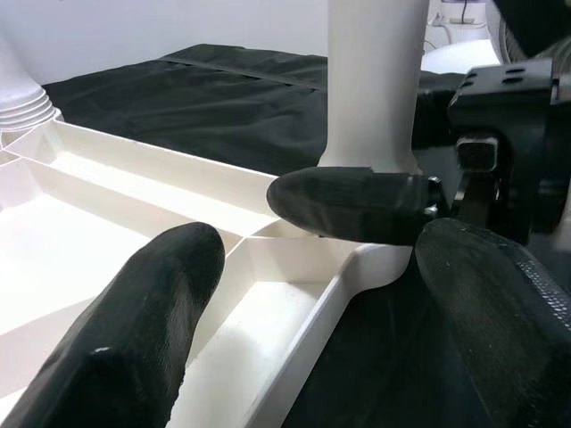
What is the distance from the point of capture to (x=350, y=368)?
0.155 metres

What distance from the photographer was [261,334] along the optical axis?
0.575 feet

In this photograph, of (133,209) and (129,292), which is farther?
(133,209)

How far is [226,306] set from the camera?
181 millimetres

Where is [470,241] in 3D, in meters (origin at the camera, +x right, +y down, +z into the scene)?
(0.039, 0.006, 0.079)

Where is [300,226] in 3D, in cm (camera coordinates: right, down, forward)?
(0.4, 0.5, 14.8)

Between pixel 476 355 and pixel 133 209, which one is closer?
pixel 476 355

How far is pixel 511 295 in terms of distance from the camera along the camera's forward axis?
0.210 ft

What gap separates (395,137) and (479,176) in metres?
0.043

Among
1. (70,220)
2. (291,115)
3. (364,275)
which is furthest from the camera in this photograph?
(291,115)

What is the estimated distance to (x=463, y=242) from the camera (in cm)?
8.0

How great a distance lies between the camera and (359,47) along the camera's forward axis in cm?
14.0

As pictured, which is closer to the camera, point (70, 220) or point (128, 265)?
point (128, 265)

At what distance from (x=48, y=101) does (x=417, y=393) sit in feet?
1.622

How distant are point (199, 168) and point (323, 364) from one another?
0.157 metres

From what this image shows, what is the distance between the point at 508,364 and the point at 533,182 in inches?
2.80

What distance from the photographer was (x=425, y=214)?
114mm

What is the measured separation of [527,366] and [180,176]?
24.6 cm

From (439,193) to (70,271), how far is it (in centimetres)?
21.2

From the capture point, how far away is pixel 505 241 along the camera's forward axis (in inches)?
2.99

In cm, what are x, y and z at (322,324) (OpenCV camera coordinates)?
(1.4, 4.6, 15.2)

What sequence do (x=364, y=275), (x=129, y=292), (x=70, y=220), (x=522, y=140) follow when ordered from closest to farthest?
1. (x=129, y=292)
2. (x=522, y=140)
3. (x=364, y=275)
4. (x=70, y=220)

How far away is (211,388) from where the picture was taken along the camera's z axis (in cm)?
15.5
